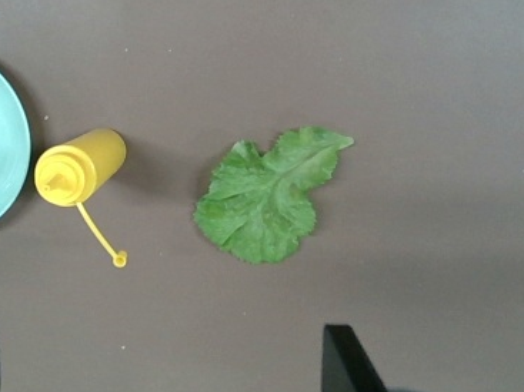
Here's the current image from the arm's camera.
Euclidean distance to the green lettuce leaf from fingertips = 39.0 cm.
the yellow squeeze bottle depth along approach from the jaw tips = 24.5 cm.
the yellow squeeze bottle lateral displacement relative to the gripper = Left: 8.1 cm.
